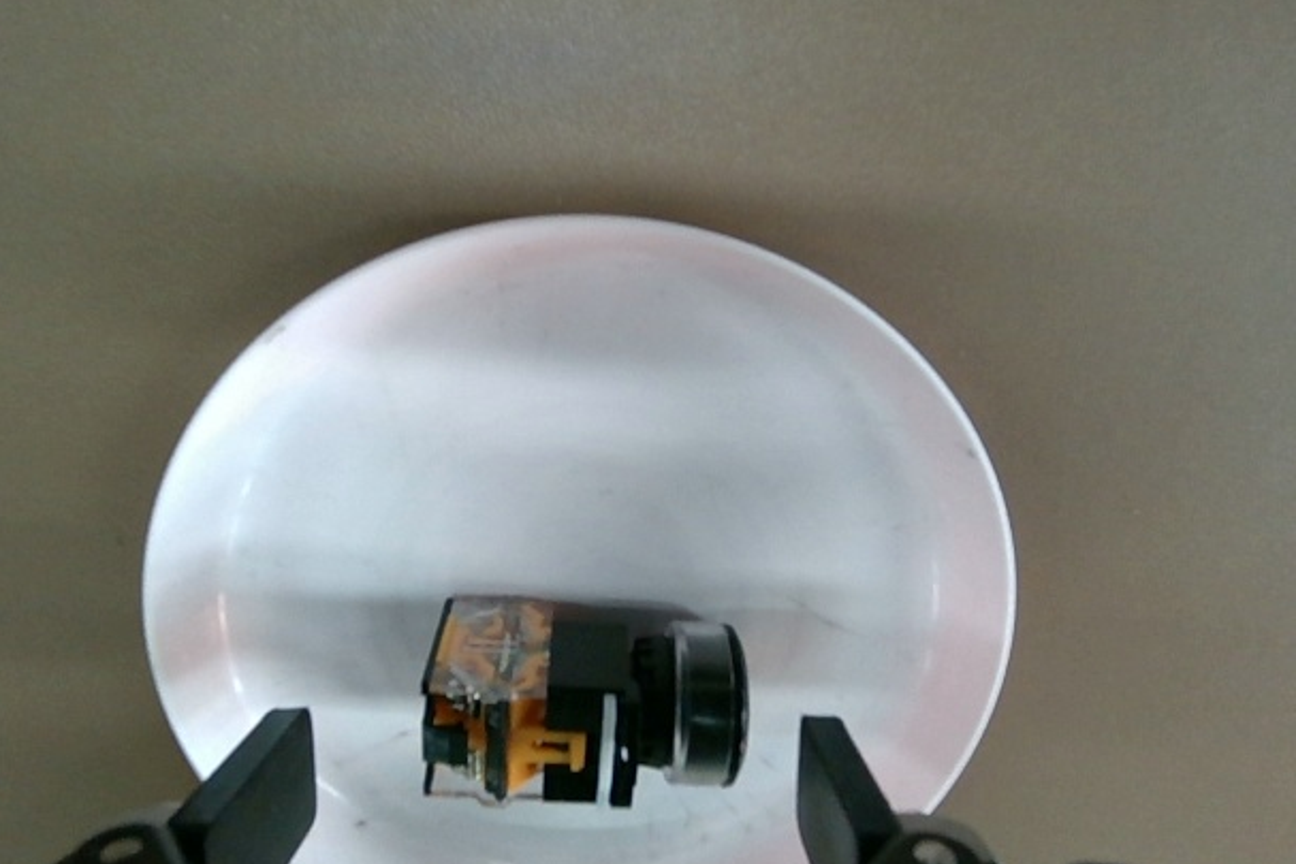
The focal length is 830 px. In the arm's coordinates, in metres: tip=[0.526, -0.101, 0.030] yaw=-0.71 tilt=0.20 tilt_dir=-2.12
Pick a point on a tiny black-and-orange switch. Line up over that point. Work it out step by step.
Tiny black-and-orange switch: at (571, 698)
Going straight down, the gripper lands at: (563, 731)
Gap right in the image: about 0.002 m
Gap up in the image: about 0.007 m
Image right, in the arm's axes = (cos(yaw), sin(yaw)) = (cos(-0.71), sin(-0.71)) = (0.758, -0.652)
Image up, in the arm's axes = (-sin(yaw), cos(yaw)) = (0.652, 0.758)
Move = gap right * image right + gap up * image up = 0.002 * (0.758, -0.652) + 0.007 * (0.652, 0.758) = (0.006, 0.004) m
New position = tip + move = (0.526, -0.101) + (0.006, 0.004) = (0.532, -0.097) m
Length of the move = sqrt(0.006^2 + 0.004^2) = 0.007 m
Lined up to begin with (within 0.02 m)? 0.007 < 0.02, so yes
